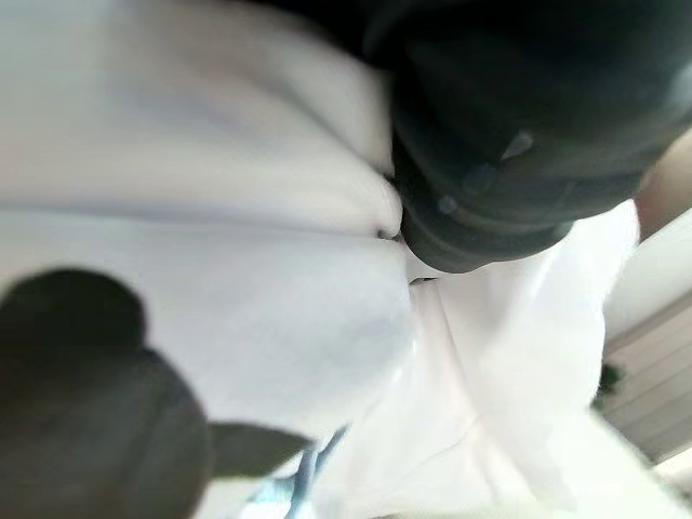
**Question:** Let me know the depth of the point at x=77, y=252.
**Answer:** 60 mm

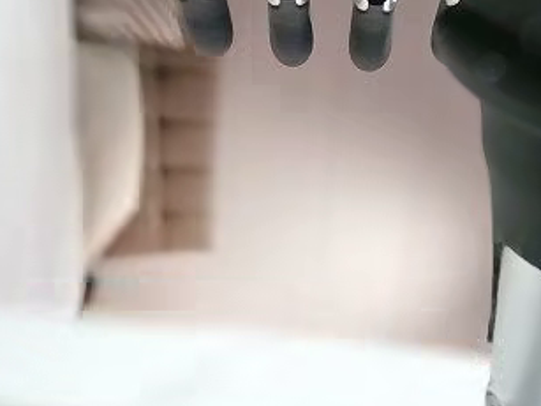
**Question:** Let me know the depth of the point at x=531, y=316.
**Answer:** 79 mm

